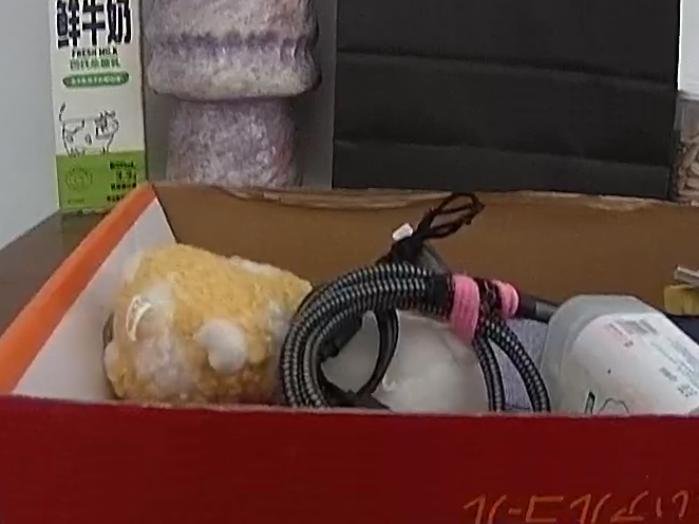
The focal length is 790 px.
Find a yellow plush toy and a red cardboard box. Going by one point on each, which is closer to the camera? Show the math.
Yellow plush toy: pixel (196, 319), depth ≈ 22.6 cm
Red cardboard box: pixel (162, 515), depth ≈ 18.8 cm
Depths: 18.8 < 22.6
Closer: red cardboard box
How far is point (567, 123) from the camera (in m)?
0.53
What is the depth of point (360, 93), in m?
0.55
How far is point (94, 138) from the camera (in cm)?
61.3
